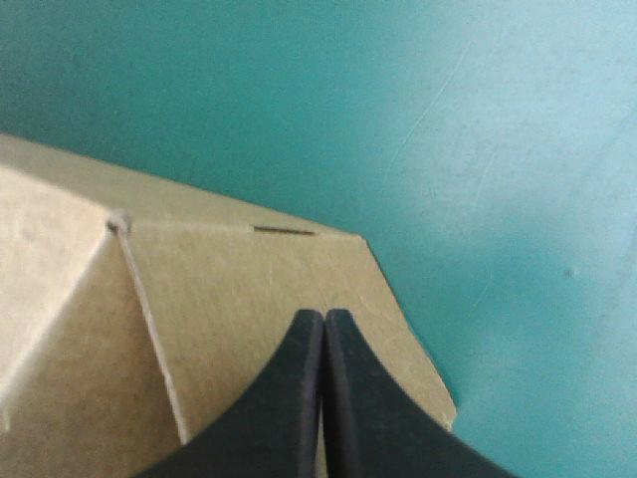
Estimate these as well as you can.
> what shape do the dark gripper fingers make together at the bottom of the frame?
a pointed, triangular wedge
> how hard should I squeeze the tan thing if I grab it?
gently, thin cardboard creases easily
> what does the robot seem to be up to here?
probably opening or closing a box
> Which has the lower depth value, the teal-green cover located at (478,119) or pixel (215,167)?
teal-green cover located at (478,119)
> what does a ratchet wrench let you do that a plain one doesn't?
keep turning without repositioning it
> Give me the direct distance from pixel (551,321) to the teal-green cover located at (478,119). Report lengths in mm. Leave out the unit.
107
